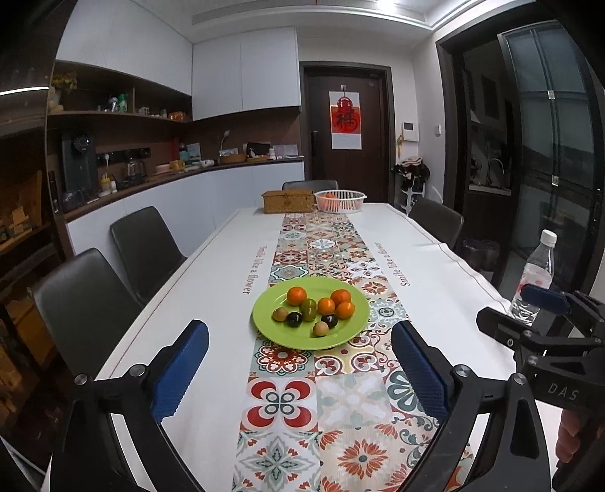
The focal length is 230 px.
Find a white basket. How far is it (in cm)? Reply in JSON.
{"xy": [345, 202], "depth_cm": 104.1}
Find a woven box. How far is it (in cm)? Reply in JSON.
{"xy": [280, 200], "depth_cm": 111.8}
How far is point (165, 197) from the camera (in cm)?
124.7
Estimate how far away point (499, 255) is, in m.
1.147
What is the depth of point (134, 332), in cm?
37.6
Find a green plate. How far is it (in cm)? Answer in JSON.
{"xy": [318, 287], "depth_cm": 49.9}
